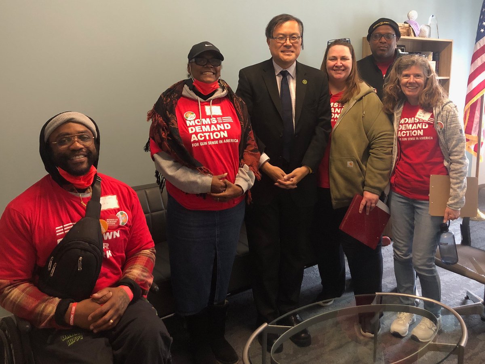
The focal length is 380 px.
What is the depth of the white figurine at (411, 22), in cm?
361.7
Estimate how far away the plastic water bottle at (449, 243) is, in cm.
210.2
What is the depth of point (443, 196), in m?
1.84
